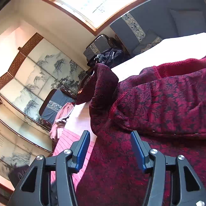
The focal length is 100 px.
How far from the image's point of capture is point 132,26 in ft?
2.689

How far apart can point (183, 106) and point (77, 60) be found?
2.019 metres

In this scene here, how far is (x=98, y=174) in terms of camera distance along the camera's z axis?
158 mm

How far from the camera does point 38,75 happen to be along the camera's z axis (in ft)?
4.926

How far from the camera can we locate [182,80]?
5.00 inches

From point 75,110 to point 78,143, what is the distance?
46.2cm

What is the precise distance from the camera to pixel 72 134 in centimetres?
39.4

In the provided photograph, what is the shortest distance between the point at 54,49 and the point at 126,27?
139.6 cm

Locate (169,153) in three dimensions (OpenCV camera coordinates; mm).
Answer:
(92, 69, 99)

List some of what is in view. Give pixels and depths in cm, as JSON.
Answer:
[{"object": "painted folding screen", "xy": [30, 79], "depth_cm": 143.9}, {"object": "jacket", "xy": [181, 98], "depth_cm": 11.4}]

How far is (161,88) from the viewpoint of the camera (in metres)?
0.155

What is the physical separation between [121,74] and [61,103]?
1.267 metres

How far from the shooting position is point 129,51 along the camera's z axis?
3.632 feet

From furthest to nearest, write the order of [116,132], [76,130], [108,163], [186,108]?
[76,130] → [116,132] → [108,163] → [186,108]

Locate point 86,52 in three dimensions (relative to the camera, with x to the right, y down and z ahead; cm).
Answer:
(-29.9, -85.8, 149.9)

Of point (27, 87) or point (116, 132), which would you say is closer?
point (116, 132)

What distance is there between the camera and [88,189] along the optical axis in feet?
0.473

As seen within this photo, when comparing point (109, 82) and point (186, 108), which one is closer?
point (186, 108)
